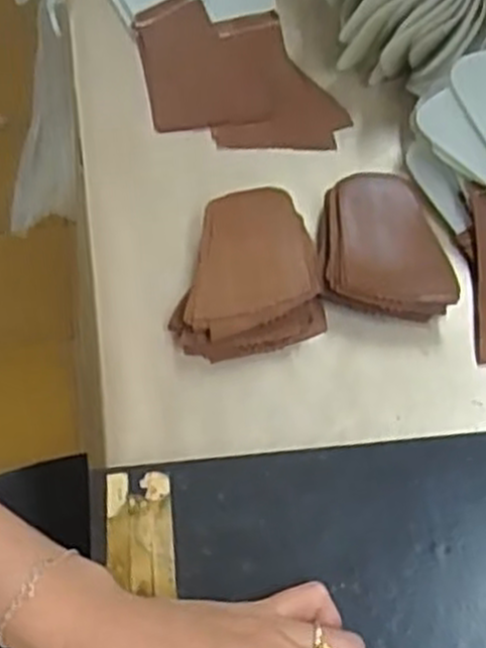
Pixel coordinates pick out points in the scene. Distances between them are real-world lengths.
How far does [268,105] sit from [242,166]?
47 millimetres

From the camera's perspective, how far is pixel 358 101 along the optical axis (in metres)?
0.522

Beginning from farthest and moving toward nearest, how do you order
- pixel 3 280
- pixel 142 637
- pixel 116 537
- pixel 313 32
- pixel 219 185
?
1. pixel 3 280
2. pixel 313 32
3. pixel 219 185
4. pixel 116 537
5. pixel 142 637

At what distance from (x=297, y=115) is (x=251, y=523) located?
0.256 metres

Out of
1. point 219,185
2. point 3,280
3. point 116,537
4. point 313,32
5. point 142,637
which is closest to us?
point 142,637

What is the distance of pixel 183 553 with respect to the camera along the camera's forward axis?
374mm

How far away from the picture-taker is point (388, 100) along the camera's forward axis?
51.6 centimetres

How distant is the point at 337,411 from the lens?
42.6cm

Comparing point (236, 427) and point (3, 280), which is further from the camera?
point (3, 280)

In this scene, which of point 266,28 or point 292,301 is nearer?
point 292,301

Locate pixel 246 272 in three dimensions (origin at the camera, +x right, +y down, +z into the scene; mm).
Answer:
(2, -26, 437)

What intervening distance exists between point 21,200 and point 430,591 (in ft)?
1.792

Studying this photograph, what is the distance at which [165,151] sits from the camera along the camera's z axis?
0.505 meters

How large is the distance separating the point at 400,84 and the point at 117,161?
181 mm

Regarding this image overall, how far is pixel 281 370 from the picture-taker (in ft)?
1.437

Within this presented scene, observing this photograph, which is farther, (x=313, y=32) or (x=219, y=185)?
(x=313, y=32)

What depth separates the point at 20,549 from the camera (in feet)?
1.048

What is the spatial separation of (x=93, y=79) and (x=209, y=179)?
0.105 metres

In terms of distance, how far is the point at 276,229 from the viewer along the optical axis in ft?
1.485

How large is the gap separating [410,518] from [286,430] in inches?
3.29

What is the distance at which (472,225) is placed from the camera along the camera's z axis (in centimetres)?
45.5

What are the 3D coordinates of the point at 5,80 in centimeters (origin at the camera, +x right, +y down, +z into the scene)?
(-41.5, -42.2, 153.9)

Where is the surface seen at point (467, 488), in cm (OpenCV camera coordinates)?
(11.0, 8.0, 38.1)
